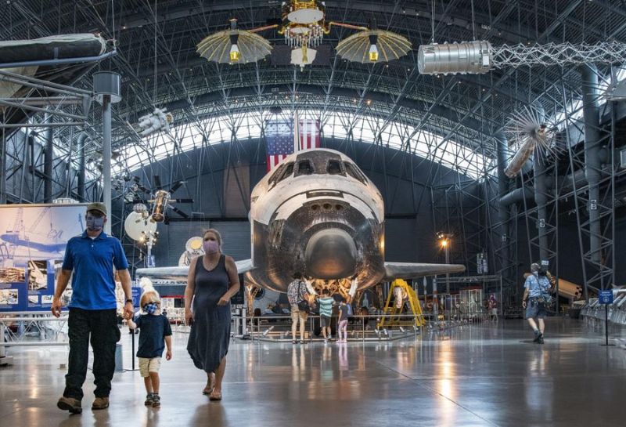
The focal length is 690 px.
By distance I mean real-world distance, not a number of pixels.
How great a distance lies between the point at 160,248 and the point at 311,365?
36280 millimetres

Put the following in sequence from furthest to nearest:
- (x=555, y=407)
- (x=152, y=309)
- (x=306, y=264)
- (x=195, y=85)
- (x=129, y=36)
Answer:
(x=195, y=85), (x=129, y=36), (x=306, y=264), (x=152, y=309), (x=555, y=407)

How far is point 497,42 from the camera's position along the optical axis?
2922 cm

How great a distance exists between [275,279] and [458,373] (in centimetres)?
631

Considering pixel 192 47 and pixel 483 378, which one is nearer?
pixel 483 378

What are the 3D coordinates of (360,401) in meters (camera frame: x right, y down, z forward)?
(0.31, 1.23, 4.54)

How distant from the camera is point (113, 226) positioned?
4344cm

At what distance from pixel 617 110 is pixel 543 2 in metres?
4.98

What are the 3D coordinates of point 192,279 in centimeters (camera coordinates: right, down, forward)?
(-90, 49, 512)

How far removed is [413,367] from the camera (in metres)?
7.04

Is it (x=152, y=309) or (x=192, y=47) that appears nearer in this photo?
(x=152, y=309)

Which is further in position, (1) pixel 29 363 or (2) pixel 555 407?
(1) pixel 29 363

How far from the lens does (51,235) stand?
7.81m

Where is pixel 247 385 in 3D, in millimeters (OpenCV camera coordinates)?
(-533, 1404, 5637)

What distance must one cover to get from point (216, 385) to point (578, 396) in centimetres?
245

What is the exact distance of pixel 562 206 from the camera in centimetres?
3803

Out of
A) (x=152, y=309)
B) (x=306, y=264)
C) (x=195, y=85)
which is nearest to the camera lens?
(x=152, y=309)

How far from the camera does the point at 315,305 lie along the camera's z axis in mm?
12078

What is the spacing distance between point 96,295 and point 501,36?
1024 inches

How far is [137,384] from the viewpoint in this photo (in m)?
5.95

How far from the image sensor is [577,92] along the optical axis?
28.3m

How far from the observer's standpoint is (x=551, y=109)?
1248 inches

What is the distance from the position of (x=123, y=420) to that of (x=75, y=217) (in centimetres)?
426
